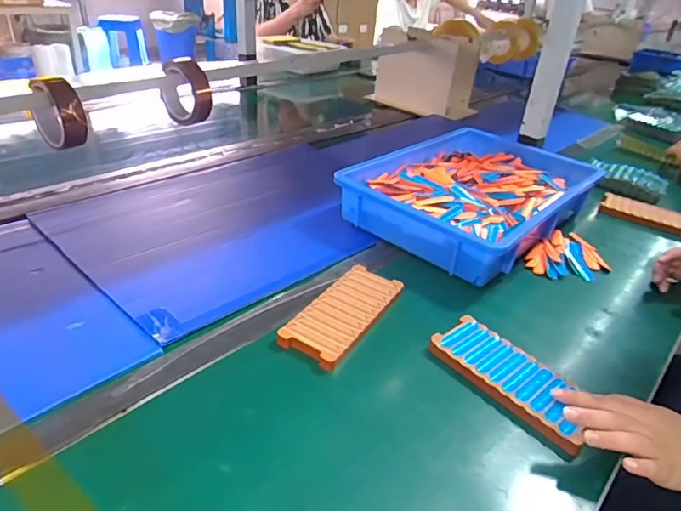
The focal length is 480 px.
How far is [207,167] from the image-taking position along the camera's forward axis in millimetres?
954

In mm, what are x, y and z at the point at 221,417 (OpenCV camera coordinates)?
(-109, 149, 446)

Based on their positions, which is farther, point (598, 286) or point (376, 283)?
point (598, 286)

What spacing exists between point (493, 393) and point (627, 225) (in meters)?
0.66

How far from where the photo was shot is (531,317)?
0.62 metres

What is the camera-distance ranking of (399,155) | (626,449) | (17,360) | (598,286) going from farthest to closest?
(399,155) → (598,286) → (17,360) → (626,449)

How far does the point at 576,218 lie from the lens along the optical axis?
973 millimetres

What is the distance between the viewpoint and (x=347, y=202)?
77.6 centimetres

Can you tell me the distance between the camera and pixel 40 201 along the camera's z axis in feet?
2.56

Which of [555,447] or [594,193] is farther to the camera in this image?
[594,193]

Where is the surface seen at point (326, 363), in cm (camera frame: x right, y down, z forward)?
(-1.4, 11.3, 50.9)

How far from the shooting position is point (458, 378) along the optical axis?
0.52 metres

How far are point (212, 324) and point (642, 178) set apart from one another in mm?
1033

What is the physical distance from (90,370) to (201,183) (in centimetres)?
47.3

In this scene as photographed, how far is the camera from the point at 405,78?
146.8 centimetres

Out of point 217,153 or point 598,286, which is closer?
point 598,286

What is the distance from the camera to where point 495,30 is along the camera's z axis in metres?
1.92

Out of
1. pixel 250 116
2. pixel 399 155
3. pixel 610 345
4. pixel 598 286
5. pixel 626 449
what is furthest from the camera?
pixel 250 116

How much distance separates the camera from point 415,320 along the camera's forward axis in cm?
60.0

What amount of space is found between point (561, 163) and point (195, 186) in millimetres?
707

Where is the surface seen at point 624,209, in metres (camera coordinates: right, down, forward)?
(0.570, -0.092, 0.972)

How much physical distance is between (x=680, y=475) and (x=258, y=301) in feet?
1.50

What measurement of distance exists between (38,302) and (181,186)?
36.1 cm
